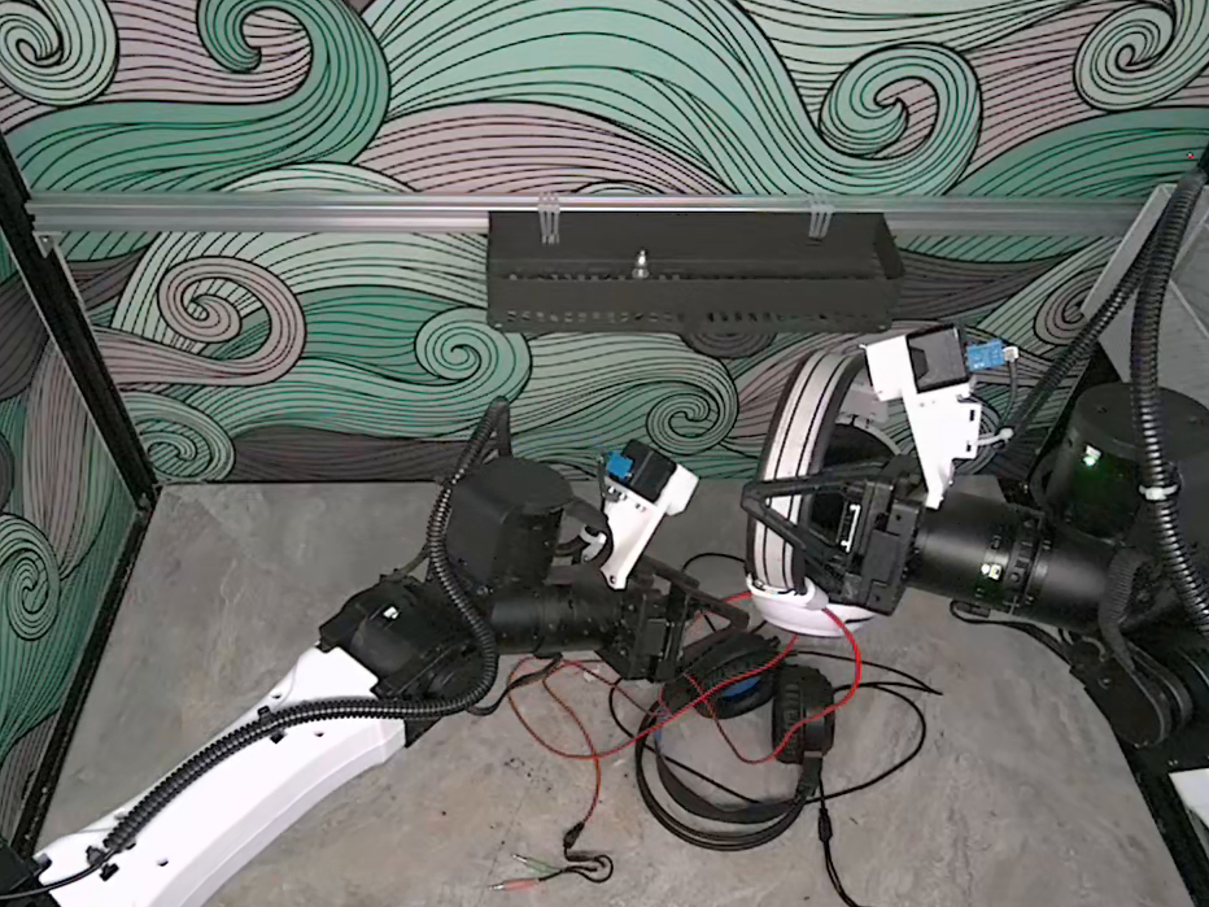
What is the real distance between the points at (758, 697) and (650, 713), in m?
0.121
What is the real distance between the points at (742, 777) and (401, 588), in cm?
54.5
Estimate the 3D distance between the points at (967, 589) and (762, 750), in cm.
52.7
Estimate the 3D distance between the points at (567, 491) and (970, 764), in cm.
66.0
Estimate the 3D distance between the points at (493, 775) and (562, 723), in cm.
9.3
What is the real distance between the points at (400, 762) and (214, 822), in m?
0.542
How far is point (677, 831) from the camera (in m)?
0.927
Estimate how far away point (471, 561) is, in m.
0.546
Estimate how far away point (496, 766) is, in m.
0.984
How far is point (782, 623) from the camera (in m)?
0.663
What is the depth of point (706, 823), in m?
0.941
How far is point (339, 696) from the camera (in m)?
0.494
